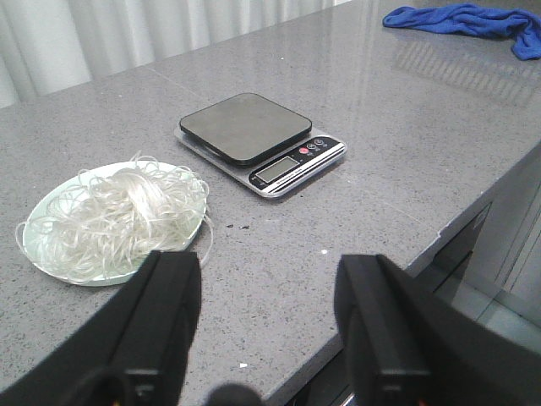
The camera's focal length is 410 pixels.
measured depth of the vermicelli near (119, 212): 0.376 m.
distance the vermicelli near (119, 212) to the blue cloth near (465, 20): 0.875 m.
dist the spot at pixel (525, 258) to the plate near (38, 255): 1.230 m.
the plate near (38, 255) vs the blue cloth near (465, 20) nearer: The plate.
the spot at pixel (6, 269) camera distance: 0.407 m.
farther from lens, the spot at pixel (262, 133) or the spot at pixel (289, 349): The spot at pixel (262, 133).
